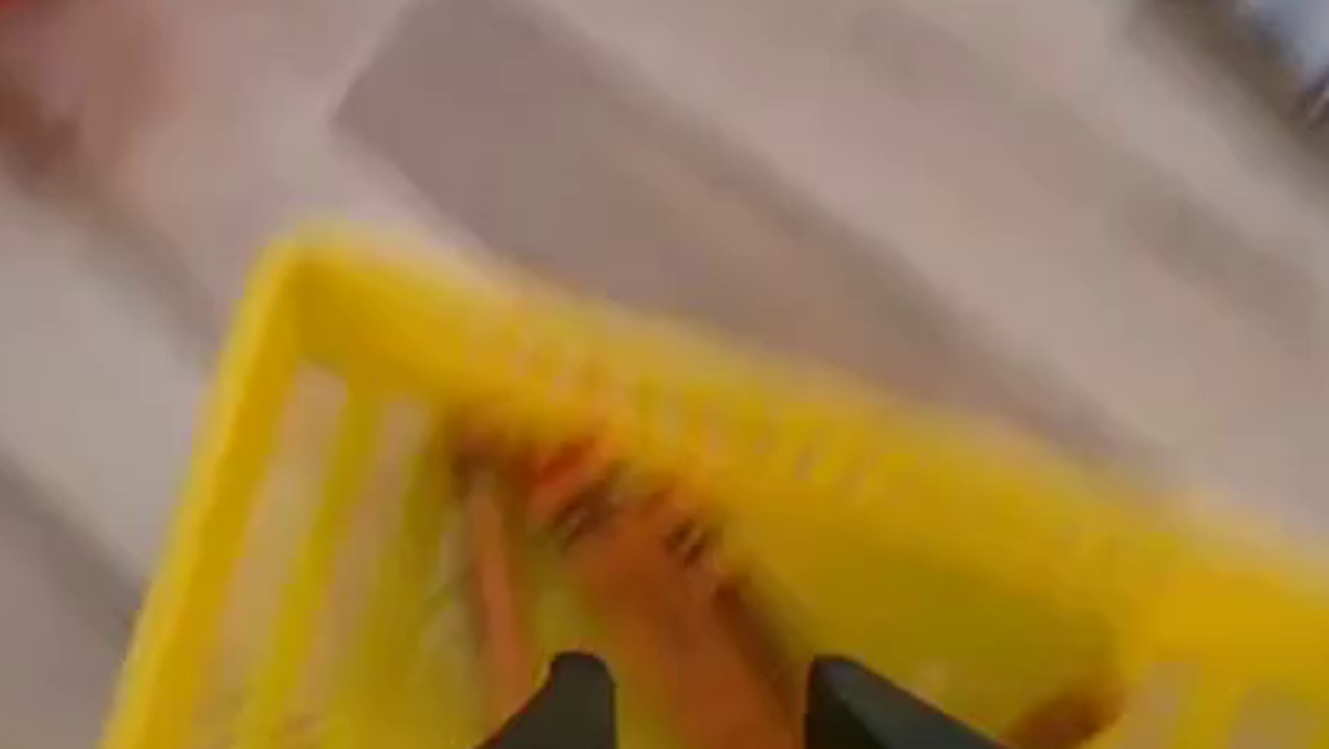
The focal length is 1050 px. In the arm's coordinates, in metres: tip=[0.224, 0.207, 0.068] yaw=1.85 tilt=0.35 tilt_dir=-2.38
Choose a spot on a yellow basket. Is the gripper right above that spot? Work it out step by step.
Yellow basket: at (769, 552)
Spot straight below the gripper: (759, 607)
Gap right in the image ≈ 0.002 m
Gap up in the image ≈ 0.009 m
Image right, in the arm's axes = (cos(yaw), sin(yaw)) = (cos(1.85), sin(1.85)) = (-0.276, 0.961)
Image up, in the arm's axes = (-sin(yaw), cos(yaw)) = (-0.961, -0.276)
Move = gap right × image right + gap up × image up = 0.002 × (-0.276, 0.961) + 0.009 × (-0.961, -0.276) = (-0.009, -0.001) m
New position = tip + move = (0.224, 0.207) + (-0.009, -0.001) = (0.215, 0.206) m
Distance to move = √((-0.009)² + (-0.001)²) = 0.009 m
Lined up (within 0.02 m)? 0.009 < 0.02, so yes
